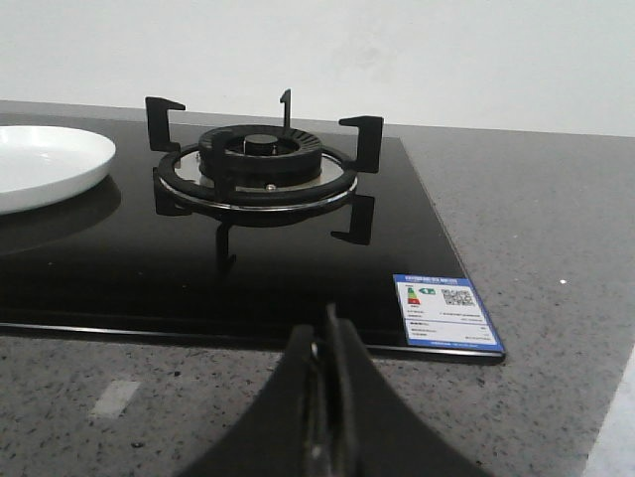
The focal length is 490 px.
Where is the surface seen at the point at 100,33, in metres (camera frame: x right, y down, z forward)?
(-0.286, -0.259, 0.661)

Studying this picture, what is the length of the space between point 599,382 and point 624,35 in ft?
1.984

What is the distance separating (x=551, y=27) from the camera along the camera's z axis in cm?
65.2

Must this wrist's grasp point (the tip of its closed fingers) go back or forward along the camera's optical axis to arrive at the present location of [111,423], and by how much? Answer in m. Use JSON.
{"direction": "forward", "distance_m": 0.077}

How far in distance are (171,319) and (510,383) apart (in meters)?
0.165

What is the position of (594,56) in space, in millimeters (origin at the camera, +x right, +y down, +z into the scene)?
(380, -231, 667)

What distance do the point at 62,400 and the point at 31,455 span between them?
0.027 meters

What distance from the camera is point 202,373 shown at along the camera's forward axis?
22.1 centimetres

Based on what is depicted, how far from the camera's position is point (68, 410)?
0.648 feet

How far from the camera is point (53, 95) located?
0.700 metres

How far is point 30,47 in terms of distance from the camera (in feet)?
2.198

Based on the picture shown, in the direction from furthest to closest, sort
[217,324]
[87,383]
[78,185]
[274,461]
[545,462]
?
1. [78,185]
2. [217,324]
3. [87,383]
4. [545,462]
5. [274,461]

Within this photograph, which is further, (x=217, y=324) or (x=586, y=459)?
(x=217, y=324)

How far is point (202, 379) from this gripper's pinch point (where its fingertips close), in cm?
11.9

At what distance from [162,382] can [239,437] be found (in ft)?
0.524

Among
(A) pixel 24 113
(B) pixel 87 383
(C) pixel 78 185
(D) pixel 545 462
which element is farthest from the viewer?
(A) pixel 24 113

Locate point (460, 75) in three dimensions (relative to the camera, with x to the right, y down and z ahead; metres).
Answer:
(0.202, -0.210, 0.680)

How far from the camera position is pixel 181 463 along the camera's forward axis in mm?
178

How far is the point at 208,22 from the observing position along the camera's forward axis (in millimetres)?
653

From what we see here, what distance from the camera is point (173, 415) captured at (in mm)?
198

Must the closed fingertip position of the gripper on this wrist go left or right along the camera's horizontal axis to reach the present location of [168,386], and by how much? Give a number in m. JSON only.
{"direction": "left", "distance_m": 0.066}

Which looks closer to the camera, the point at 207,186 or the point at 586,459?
the point at 586,459

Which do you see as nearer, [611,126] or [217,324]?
[217,324]

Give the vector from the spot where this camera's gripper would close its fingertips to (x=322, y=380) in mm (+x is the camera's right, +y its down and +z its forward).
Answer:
(-1, -3, -24)

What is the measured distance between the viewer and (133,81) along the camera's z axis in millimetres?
690

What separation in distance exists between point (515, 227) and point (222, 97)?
1.510 feet

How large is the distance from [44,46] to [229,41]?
0.253 m
